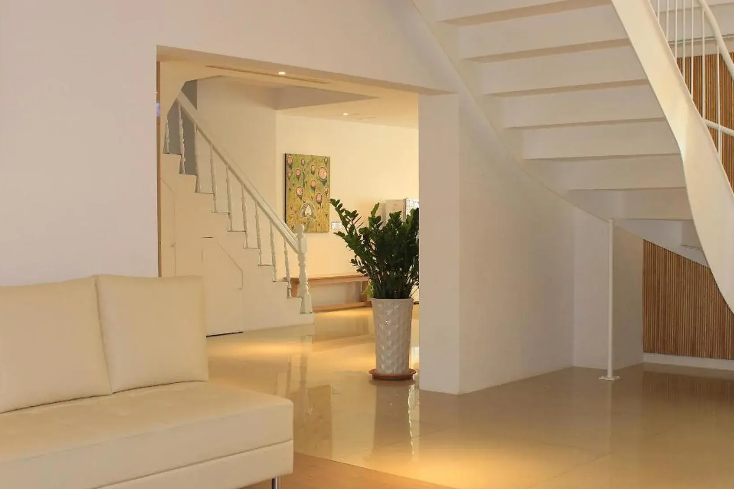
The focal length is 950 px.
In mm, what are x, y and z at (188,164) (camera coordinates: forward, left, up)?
(10088, 1894, 847)

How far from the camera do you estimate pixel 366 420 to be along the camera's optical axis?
228 inches

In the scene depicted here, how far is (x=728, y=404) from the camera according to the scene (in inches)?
248

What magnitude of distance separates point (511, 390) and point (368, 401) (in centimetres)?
110

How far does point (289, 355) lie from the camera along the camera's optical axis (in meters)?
8.47

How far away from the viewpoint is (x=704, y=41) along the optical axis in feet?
21.4

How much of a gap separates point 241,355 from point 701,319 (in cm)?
399

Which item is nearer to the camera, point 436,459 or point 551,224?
point 436,459

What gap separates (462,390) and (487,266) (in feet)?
3.02

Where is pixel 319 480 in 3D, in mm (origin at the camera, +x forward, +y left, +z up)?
(4488, 225, -1125)

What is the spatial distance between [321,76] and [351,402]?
2.17 m

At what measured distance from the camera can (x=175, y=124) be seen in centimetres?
995

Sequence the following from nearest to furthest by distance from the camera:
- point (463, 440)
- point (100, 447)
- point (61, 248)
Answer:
point (100, 447), point (61, 248), point (463, 440)

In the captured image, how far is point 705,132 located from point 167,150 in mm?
5843

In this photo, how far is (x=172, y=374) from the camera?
14.4 ft

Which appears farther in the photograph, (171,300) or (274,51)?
(274,51)

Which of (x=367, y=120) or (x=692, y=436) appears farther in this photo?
(x=367, y=120)

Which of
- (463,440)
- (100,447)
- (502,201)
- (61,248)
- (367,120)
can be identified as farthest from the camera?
(367,120)

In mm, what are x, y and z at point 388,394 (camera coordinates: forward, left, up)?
(6624, -149, -1056)

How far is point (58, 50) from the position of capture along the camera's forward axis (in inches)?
173

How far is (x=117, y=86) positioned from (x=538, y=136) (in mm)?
3135

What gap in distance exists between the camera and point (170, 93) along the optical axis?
8.69 metres

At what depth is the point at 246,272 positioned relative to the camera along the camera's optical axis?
1024cm
